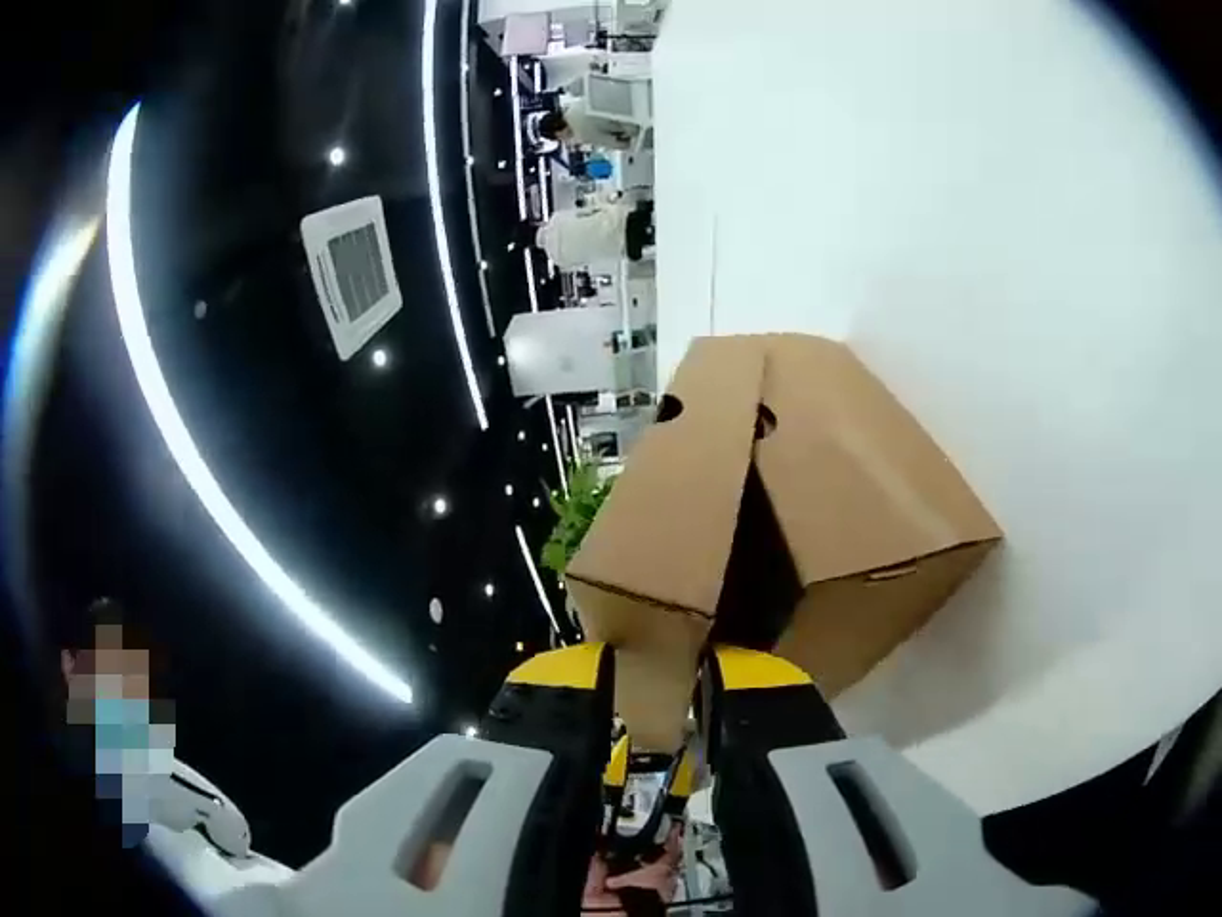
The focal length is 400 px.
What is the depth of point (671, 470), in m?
0.13
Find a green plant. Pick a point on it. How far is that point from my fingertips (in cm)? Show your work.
Where the fingertips would meet: at (677, 631), depth ≈ 12.8 cm
Green plant: at (575, 511), depth ≈ 88.6 cm
Forward = object depth − fingertip depth = 88.6 − 12.8 = 75.8 cm
Right of the fingertips ≈ -16.3 cm
Down from the fingertips ≈ 4.3 cm
Straight-line distance = √(forward² + right² + down²) = √(75.8² + (-16.3)² + 4.3²) = 77.7 cm
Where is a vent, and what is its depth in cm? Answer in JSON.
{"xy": [346, 239], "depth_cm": 167.4}
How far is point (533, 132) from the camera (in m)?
2.33
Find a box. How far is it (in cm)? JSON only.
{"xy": [787, 516], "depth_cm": 11.7}
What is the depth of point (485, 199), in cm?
453.9
